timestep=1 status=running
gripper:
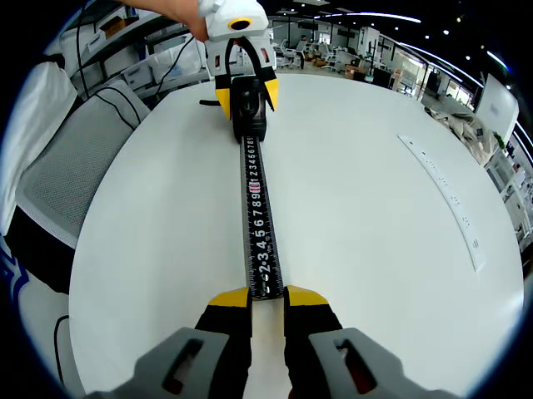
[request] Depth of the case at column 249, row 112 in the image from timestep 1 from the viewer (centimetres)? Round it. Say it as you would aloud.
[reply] twenty centimetres
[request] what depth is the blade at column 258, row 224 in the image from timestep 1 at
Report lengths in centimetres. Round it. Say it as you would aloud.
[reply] fourteen centimetres
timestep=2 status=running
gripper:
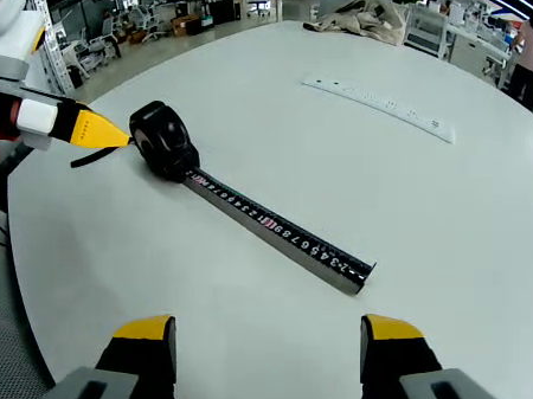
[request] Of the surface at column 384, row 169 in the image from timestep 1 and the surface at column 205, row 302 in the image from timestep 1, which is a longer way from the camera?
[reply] the surface at column 384, row 169 in the image from timestep 1
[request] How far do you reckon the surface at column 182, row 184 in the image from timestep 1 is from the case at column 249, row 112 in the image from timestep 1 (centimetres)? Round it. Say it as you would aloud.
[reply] twelve centimetres
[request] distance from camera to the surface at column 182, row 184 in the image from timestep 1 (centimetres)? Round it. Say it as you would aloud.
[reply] twenty centimetres
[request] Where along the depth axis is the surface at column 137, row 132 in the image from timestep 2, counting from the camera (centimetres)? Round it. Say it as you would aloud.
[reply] twenty-six centimetres
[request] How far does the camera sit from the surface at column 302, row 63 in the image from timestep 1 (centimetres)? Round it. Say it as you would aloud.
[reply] three hundred thirty-six centimetres
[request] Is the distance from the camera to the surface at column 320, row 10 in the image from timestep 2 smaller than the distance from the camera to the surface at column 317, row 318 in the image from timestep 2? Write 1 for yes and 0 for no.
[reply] 0
